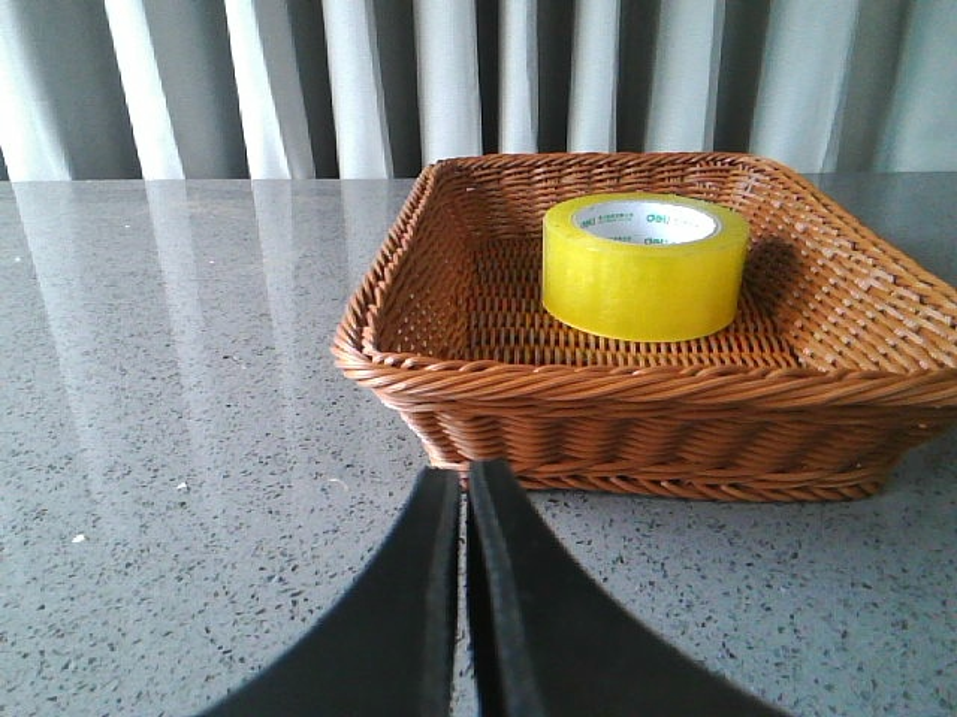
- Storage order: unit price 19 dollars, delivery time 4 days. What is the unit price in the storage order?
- 19 dollars.
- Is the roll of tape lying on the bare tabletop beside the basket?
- No, it's inside the basket.
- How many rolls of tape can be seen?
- Just one.
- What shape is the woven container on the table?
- It is roughly rectangular, with sides that flare outward.
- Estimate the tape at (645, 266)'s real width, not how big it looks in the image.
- Approx. 10.9cm.
